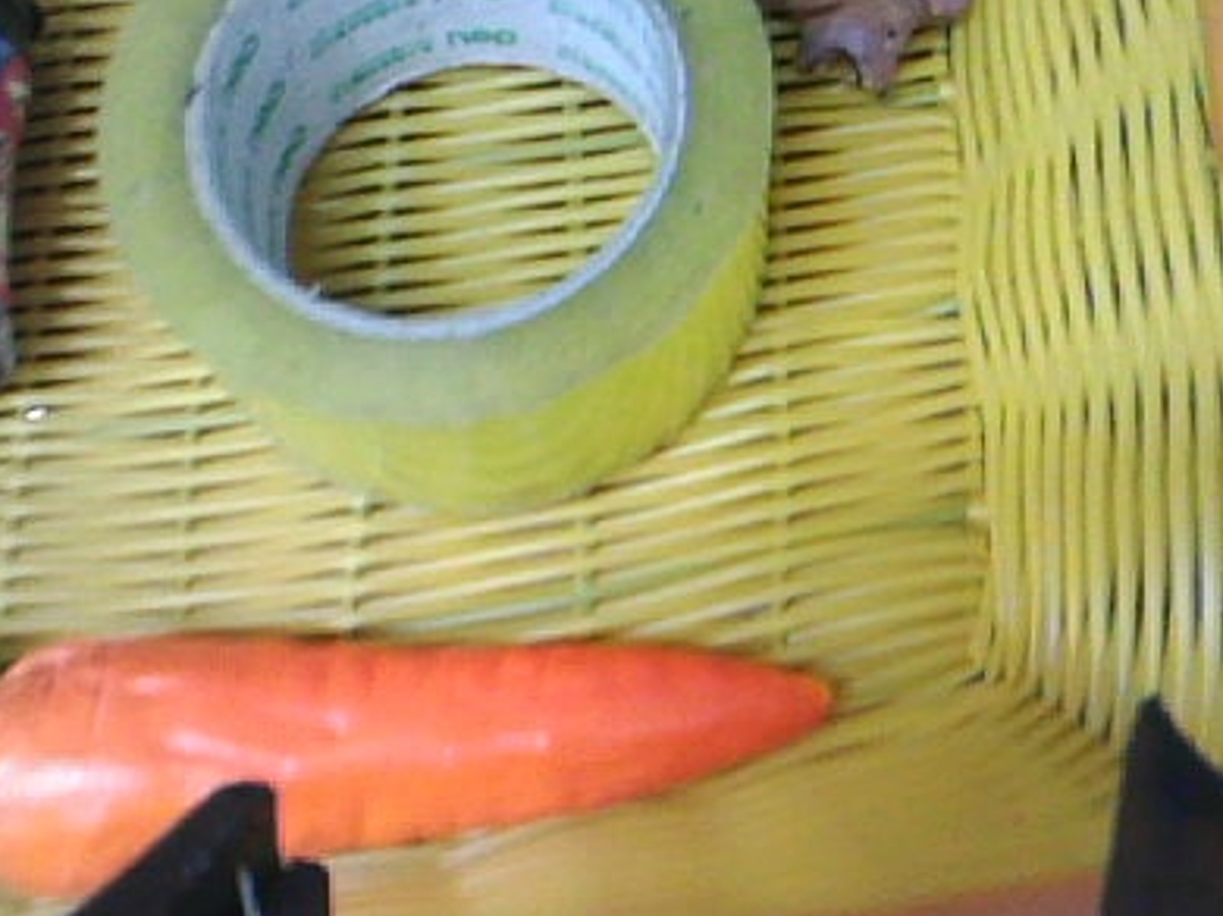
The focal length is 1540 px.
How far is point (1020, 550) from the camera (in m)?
0.269
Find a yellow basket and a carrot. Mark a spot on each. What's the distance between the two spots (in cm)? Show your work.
Yellow basket: pixel (995, 440), depth ≈ 27.9 cm
Carrot: pixel (76, 760), depth ≈ 23.3 cm
Difference in the image plane ≈ 15.5 cm
Depth difference = 27.9 − 23.3 = 4.6 cm
Total distance = √(difference in the image plane² + depth difference²) = √(15.5² + 4.6²) = 16.2 cm
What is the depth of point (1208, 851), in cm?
9.6
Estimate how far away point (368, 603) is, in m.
0.279
